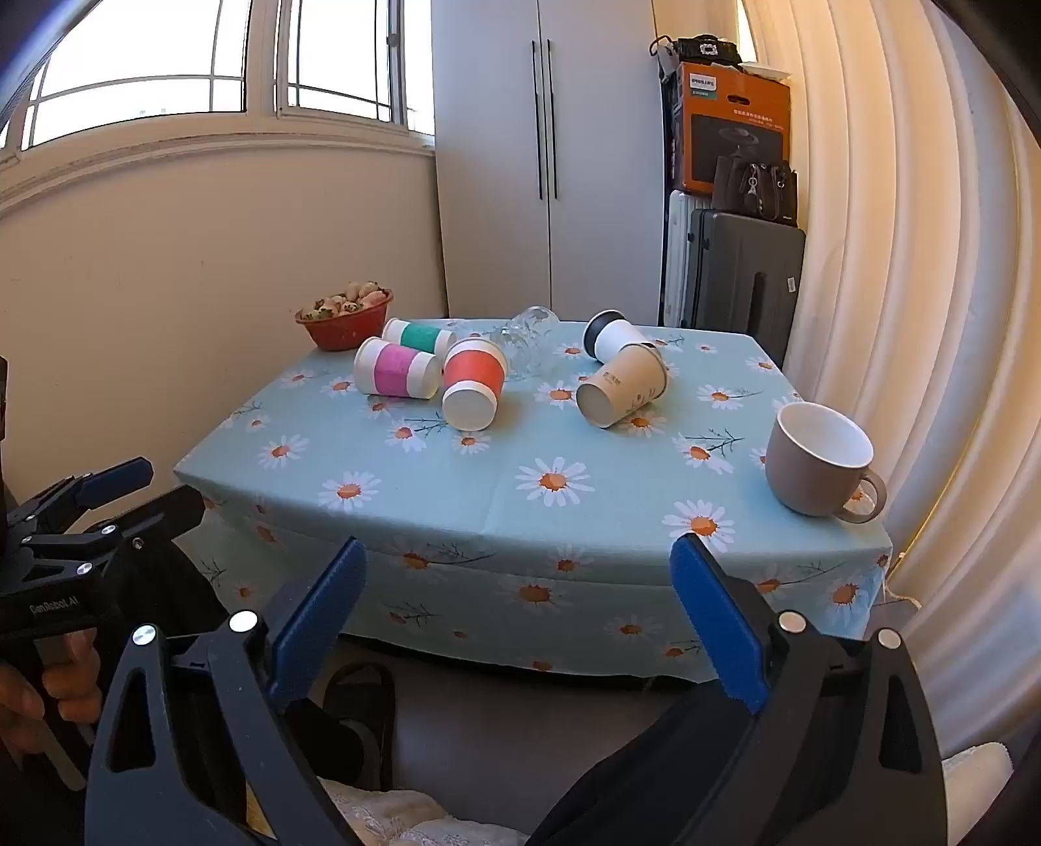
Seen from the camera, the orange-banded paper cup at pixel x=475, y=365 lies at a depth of 41 cm.
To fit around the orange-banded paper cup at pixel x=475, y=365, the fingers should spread 6 cm.
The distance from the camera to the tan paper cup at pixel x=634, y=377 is 39 cm.
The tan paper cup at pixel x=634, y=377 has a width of 5 cm.
